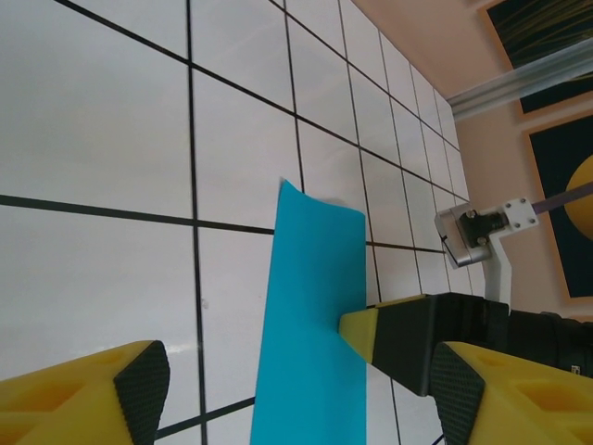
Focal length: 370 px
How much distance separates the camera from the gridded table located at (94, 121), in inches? ~6.7 in
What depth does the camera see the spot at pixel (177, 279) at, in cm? ~18.6 cm
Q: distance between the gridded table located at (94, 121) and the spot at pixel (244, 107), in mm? ~106 mm
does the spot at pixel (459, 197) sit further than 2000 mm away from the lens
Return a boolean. False
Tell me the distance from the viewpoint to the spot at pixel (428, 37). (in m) ~0.563 m
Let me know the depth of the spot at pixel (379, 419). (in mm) ~299 mm
